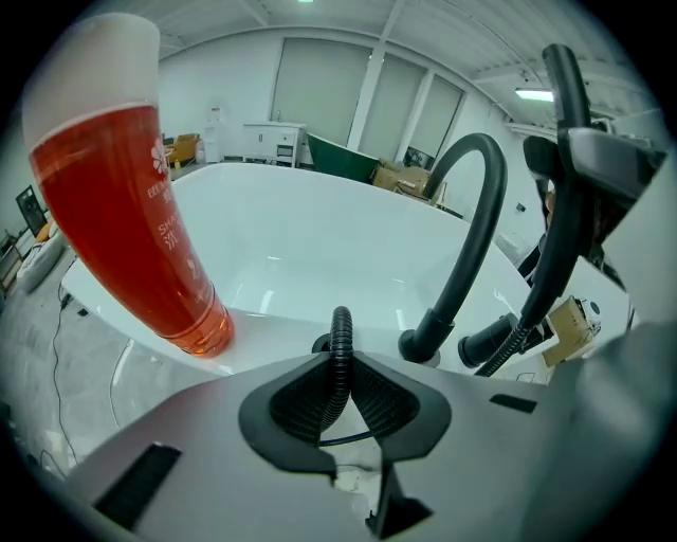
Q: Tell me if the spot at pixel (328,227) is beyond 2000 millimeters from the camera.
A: No
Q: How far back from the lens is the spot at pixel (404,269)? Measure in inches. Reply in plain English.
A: The camera sees the spot at pixel (404,269) at a depth of 34.0 inches.
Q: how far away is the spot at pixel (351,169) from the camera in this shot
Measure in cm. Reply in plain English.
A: Looking through the camera, the spot at pixel (351,169) is about 235.5 centimeters away.
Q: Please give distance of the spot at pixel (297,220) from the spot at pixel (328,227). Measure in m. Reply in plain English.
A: Taking depth into account, the spot at pixel (297,220) and the spot at pixel (328,227) are 0.145 meters apart.
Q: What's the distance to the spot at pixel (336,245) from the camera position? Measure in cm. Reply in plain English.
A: Measured from the camera, the spot at pixel (336,245) is 77.5 centimeters away.
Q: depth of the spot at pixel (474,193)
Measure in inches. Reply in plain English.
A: In camera coordinates, the spot at pixel (474,193) has a depth of 100.4 inches.
